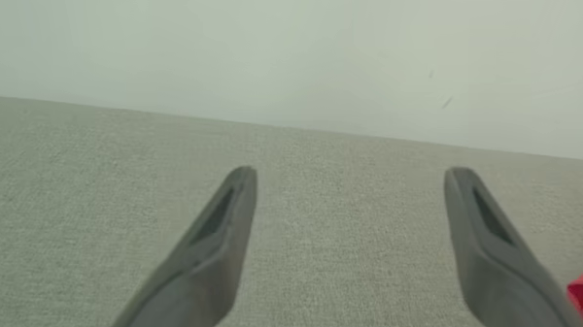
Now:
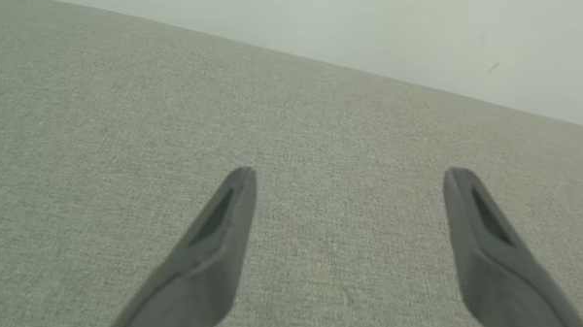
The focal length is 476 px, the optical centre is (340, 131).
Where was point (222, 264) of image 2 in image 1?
on the gripper
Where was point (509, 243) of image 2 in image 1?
on the gripper
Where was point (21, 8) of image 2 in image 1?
out of view
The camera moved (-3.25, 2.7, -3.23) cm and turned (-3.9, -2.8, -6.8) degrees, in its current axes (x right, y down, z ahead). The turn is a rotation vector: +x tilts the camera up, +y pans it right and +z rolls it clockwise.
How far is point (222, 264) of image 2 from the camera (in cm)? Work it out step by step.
Same point in image 1: it moves with the camera, so can't triangulate
Estimated depth ≈ 8.0 cm
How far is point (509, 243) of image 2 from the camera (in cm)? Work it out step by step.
Same point in image 1: it moves with the camera, so can't triangulate
Estimated depth ≈ 8.3 cm
